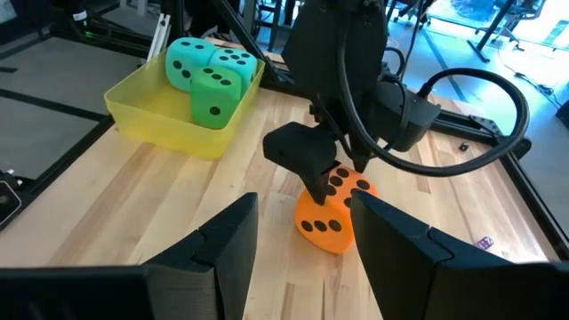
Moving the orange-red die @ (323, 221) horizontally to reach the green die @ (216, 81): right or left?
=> left
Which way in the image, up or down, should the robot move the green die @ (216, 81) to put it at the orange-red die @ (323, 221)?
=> down
